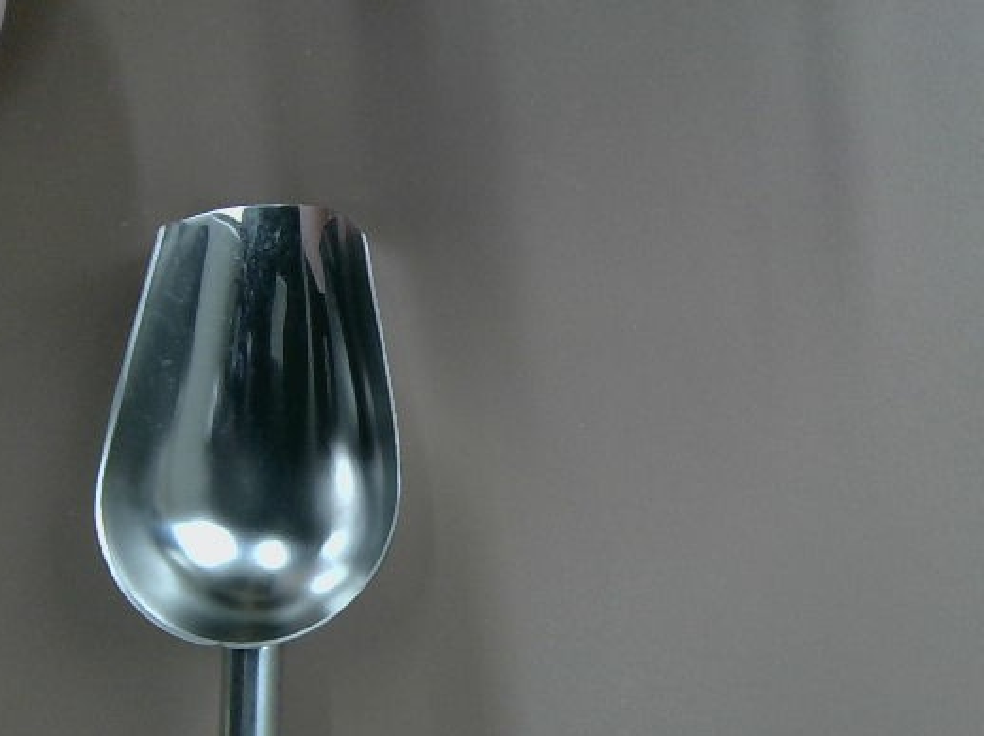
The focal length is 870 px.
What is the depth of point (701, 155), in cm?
30.5
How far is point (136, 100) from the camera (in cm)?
30.8
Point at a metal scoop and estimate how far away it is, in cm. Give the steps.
Position in the image: (250, 440)
Opposite edges: (95, 506), (380, 563)
Span in pixels = √((380 - 95)² + (563 - 506)²) = 291 px
Real span ≈ 9.3 cm
Depth = focal length · real span / span in pixels = 870 · 9.3 / 291 = 27.8 cm
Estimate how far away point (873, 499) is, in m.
0.315
